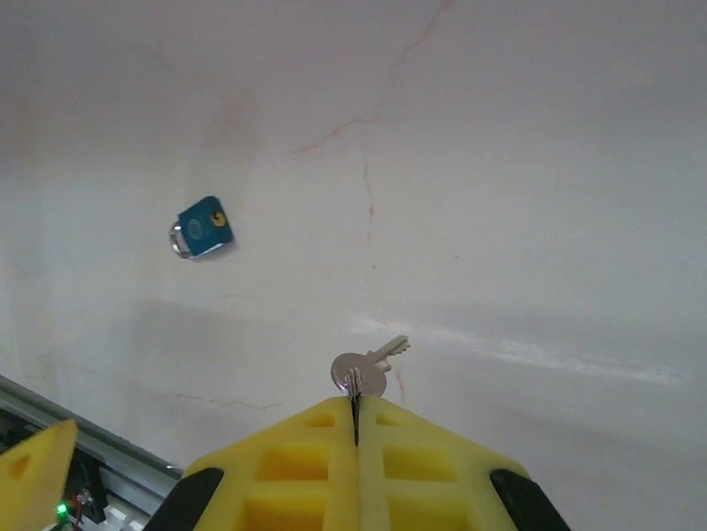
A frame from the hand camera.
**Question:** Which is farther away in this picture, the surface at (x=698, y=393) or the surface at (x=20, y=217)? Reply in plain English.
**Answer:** The surface at (x=20, y=217) is the more distant one.

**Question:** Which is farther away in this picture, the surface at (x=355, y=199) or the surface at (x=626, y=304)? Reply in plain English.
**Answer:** The surface at (x=355, y=199) is the more distant one.

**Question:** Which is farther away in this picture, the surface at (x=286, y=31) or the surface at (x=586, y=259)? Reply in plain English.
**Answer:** The surface at (x=286, y=31) is the more distant one.

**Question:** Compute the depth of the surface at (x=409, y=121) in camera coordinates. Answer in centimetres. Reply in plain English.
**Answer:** Approximately 15.6 centimetres.

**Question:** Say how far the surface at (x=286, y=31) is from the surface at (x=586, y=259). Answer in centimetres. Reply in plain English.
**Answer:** I'd say 14.0 centimetres.

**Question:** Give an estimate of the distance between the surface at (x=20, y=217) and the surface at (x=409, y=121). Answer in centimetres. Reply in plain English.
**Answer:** 33.5 centimetres or so.

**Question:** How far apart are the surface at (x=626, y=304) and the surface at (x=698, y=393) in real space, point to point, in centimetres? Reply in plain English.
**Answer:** They're about 3.4 centimetres apart.

